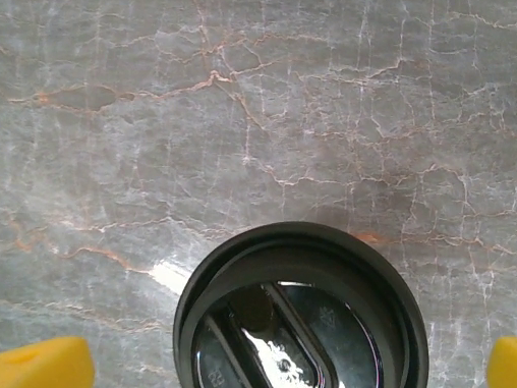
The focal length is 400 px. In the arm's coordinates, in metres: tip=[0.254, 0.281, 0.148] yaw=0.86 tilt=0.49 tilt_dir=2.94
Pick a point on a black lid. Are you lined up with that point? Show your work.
Black lid: pixel (300, 346)
Where the gripper would land: (313, 318)
Error right in the image ≈ -0.004 m
Error up in the image ≈ -0.010 m
Image right, in the arm's axes = (cos(yaw), sin(yaw)) = (cos(0.86), sin(0.86)) = (0.652, 0.758)
Image up, in the arm's axes = (-sin(yaw), cos(yaw)) = (-0.758, 0.652)
Move = error right × image right + error up × image up = -0.004 × (0.652, 0.758) + (-0.010) × (-0.758, 0.652) = (0.005, -0.010) m
Goal = tip + move = (0.254, 0.281) + (0.005, -0.010) = (0.259, 0.271) m
Length of the move = √(0.005² + (-0.010)²) = 0.011 m
Lined up (within 0.02 m)? 0.011 < 0.02, so yes
